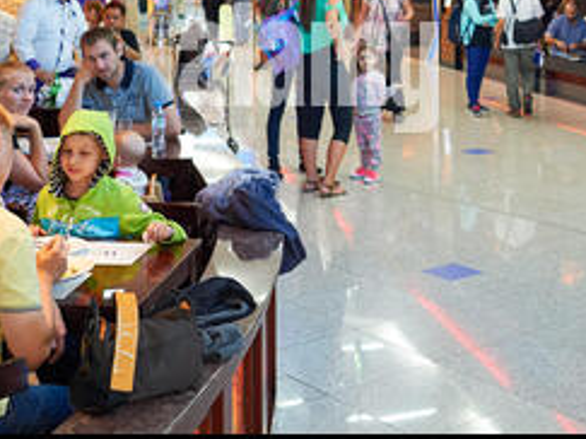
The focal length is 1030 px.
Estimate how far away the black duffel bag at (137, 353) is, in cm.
207.8
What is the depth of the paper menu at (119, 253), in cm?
282.8
